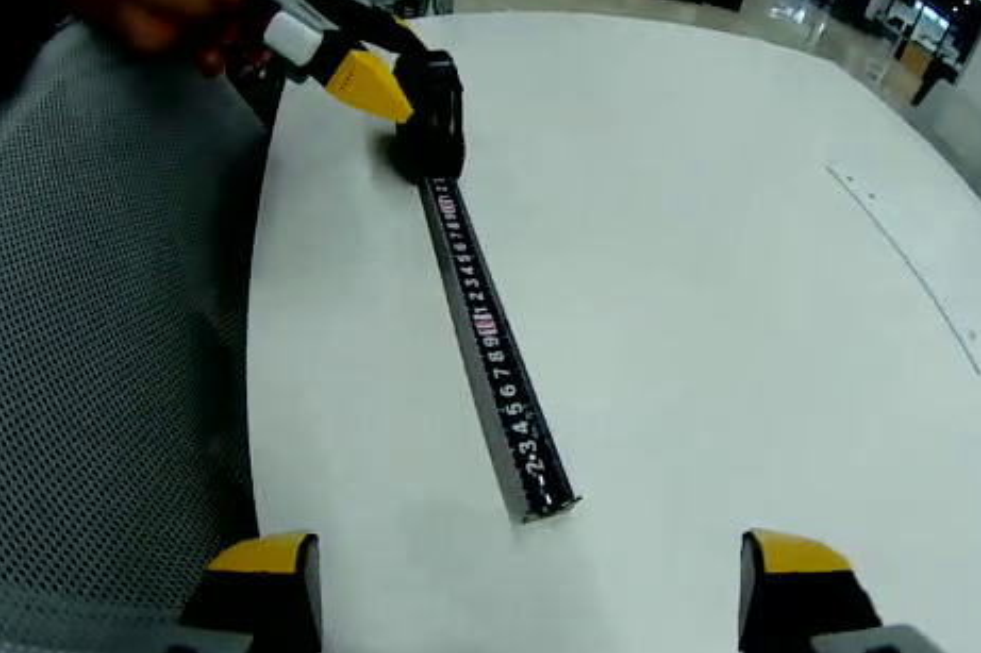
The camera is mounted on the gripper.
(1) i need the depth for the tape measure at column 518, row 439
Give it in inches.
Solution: 7.9 inches.
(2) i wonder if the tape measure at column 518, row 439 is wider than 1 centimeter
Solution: Yep.
